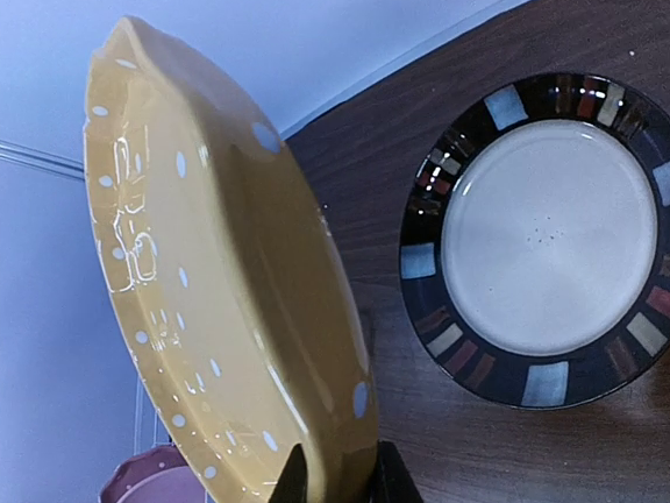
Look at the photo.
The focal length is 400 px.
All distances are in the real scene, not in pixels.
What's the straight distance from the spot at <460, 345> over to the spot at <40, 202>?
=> I'd say 83.9 centimetres.
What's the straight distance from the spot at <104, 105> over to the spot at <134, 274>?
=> I'd say 9.0 centimetres.
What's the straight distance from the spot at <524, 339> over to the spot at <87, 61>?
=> I'd say 58.9 centimetres.
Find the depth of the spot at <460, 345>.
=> The spot at <460, 345> sits about 25.3 centimetres away.
